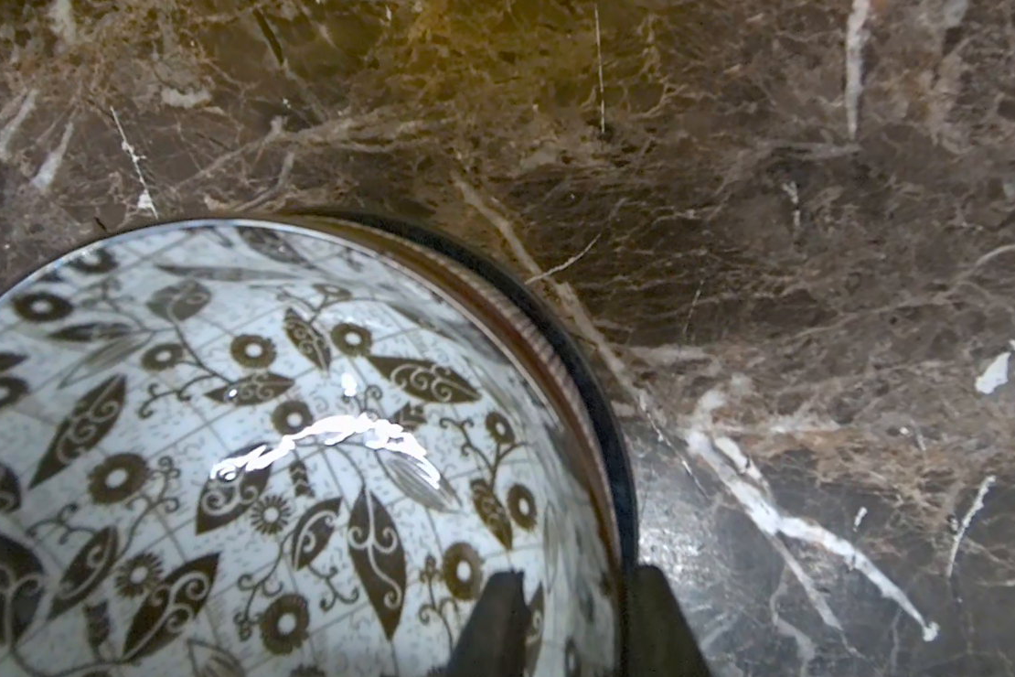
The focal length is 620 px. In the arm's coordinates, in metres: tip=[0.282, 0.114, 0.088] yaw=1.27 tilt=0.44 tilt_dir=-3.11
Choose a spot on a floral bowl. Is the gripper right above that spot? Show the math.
Floral bowl: at (230, 452)
Going straight down, the gripper lands at: (569, 597)
Offset right in the image ≈ -0.080 m
Offset up in the image ≈ 0.008 m
Image right, in the arm's axes = (cos(yaw), sin(yaw)) = (cos(1.27), sin(1.27)) = (0.296, 0.955)
Image up, in the arm's axes = (-sin(yaw), cos(yaw)) = (-0.955, 0.296)
Move = offset right * image right + offset up * image up = -0.080 * (0.296, 0.955) + 0.008 * (-0.955, 0.296) = (-0.031, -0.074) m
Goal = tip + move = (0.282, 0.114) + (-0.031, -0.074) = (0.251, 0.040) m
Length of the move = sqrt((-0.031)^2 + (-0.074)^2) = 0.080 m
Lined up (within 0.02 m)? 0.080 >= 0.02, so no
